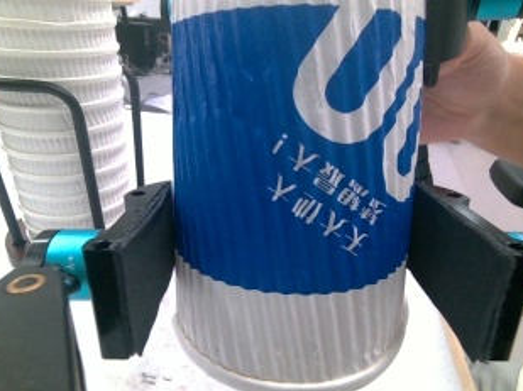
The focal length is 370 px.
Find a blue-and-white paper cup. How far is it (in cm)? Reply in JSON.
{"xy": [298, 70], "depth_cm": 6.6}
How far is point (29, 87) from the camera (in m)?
0.191
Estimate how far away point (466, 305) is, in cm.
7.5
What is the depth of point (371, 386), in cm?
19.2
